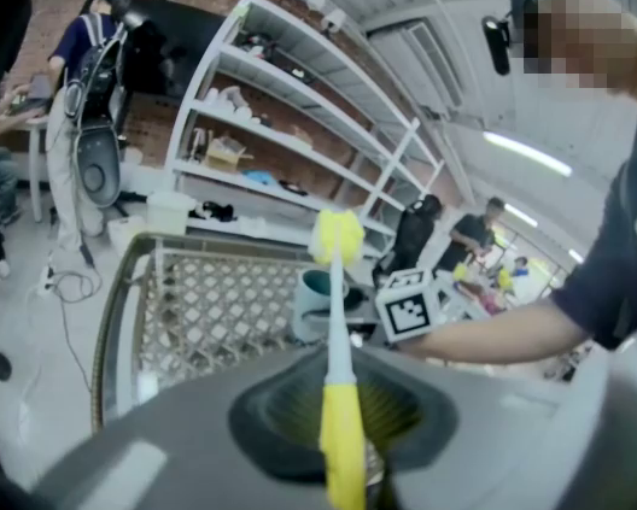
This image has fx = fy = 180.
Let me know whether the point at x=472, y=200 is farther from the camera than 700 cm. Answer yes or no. No.
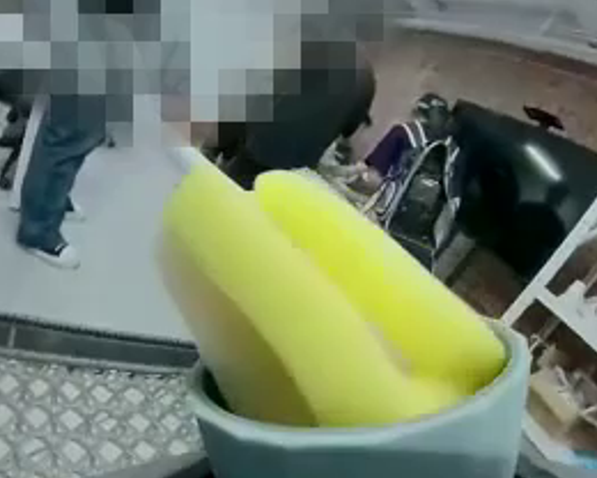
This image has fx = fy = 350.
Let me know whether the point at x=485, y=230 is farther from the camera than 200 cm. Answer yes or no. No.
